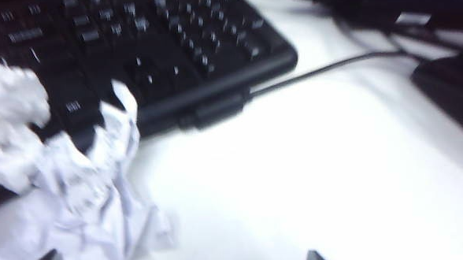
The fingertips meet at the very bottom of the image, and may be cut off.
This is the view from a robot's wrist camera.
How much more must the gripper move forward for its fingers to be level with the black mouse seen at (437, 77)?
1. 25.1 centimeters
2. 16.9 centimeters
2
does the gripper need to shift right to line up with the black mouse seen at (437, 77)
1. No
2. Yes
2
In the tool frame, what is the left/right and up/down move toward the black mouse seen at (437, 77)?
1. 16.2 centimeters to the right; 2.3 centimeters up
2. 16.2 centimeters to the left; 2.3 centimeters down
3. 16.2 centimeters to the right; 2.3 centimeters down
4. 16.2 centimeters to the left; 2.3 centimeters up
3
